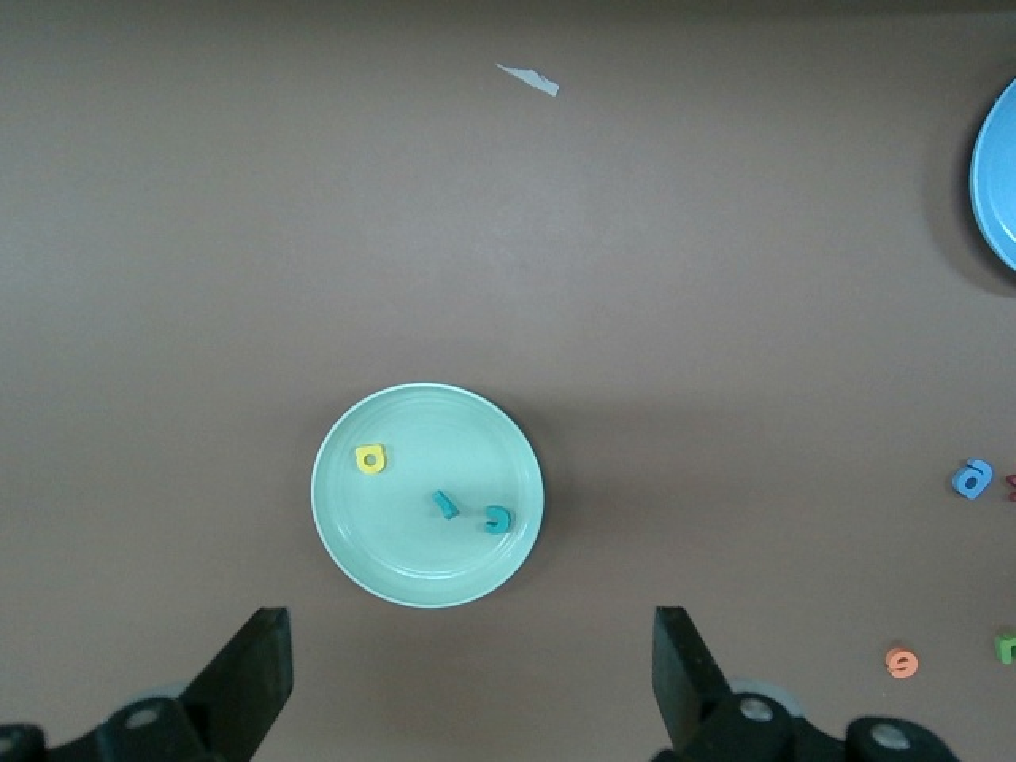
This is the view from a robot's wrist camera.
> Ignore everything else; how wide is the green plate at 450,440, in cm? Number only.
19.5
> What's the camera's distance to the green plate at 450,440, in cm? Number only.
53.3
